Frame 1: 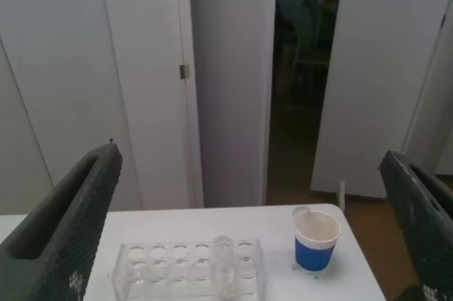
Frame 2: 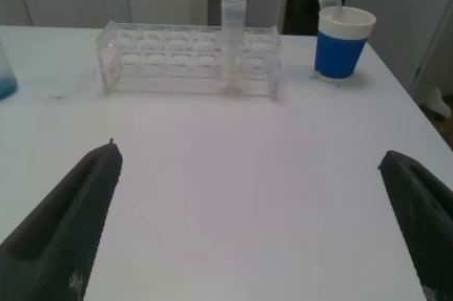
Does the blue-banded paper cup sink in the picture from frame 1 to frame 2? no
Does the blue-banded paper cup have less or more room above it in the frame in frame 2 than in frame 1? less
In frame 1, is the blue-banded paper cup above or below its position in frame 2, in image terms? below
